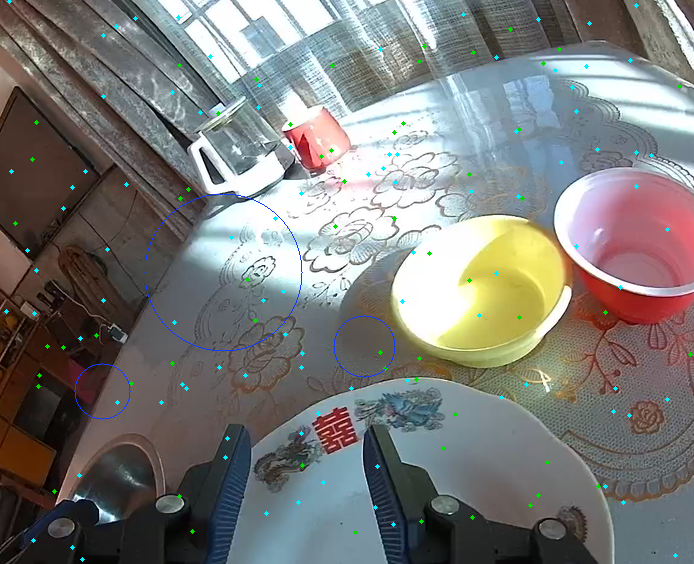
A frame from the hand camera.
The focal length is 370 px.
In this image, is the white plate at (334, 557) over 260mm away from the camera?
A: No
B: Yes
A
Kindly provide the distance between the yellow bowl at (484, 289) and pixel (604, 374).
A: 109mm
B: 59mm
A
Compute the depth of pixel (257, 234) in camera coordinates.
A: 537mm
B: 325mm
A
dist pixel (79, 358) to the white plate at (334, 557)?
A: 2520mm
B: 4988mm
A
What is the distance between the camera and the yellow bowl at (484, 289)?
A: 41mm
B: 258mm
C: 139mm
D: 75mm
B
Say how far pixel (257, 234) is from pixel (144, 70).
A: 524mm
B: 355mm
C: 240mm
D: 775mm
D
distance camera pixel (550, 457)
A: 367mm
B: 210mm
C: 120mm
C
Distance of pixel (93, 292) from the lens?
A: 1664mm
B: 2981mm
A
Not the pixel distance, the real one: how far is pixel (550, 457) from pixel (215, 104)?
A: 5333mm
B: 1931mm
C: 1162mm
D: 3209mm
C
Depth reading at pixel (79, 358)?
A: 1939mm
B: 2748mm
A
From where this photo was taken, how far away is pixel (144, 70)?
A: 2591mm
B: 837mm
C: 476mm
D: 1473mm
B
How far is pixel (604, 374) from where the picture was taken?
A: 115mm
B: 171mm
B
